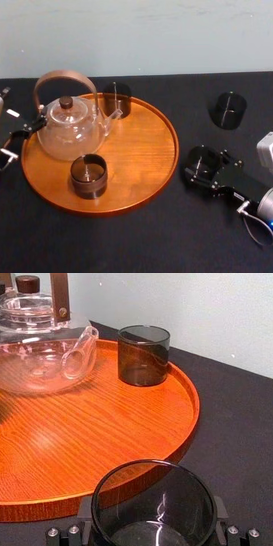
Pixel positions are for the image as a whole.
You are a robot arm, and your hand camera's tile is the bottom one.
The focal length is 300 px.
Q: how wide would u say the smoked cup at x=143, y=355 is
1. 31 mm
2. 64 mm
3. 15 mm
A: 2.
